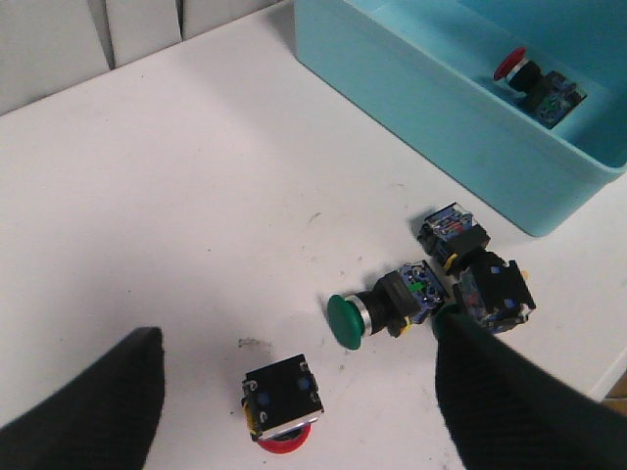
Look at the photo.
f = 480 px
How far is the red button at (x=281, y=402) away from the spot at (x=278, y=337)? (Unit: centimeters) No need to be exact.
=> Approximately 10 centimetres.
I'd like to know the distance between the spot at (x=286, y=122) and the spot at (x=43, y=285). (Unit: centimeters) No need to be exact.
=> Approximately 23 centimetres.
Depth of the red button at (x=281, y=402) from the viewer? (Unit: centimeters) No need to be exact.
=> Approximately 23 centimetres.
